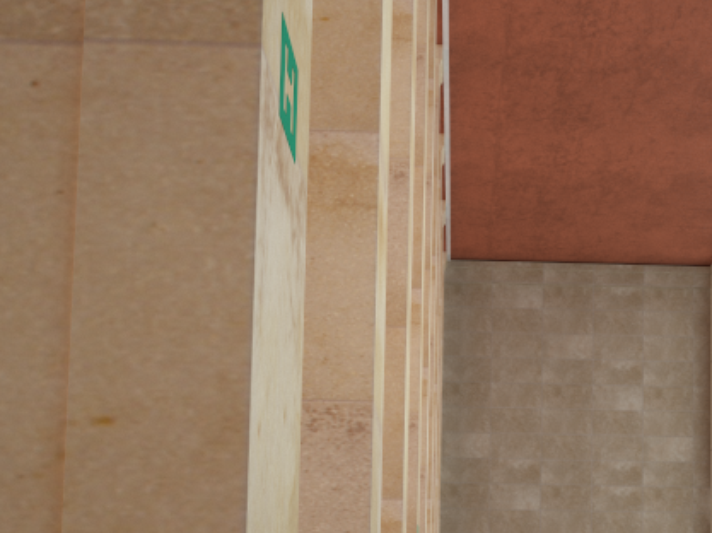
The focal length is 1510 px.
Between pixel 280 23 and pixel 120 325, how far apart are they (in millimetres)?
1310

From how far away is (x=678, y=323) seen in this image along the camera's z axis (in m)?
59.3

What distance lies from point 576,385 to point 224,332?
55.1m

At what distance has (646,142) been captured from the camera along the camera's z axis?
152ft

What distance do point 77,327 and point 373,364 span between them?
672 cm

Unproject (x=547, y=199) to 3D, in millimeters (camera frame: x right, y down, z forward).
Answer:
(6539, -2306, 52230)

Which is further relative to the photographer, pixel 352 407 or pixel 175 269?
pixel 352 407

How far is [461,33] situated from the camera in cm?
3942

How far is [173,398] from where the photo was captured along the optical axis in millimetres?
4669

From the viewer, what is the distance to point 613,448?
5817 centimetres

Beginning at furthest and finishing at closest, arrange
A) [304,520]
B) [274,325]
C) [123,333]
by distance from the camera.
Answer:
[304,520], [274,325], [123,333]

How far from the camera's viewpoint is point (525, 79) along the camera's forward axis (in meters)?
42.1

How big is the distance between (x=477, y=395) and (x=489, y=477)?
327cm

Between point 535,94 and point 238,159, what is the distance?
3892 centimetres

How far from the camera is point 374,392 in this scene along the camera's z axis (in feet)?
37.5

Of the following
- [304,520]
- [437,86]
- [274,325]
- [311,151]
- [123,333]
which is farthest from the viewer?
[437,86]

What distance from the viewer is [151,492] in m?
4.60

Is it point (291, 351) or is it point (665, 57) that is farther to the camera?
point (665, 57)

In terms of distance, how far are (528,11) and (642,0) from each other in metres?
2.81

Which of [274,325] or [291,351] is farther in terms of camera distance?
[291,351]

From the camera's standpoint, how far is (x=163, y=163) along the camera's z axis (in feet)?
15.9

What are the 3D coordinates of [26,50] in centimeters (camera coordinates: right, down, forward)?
(-101, -65, 501)

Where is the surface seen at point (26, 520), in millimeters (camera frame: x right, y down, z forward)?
(-989, 765, 4631)
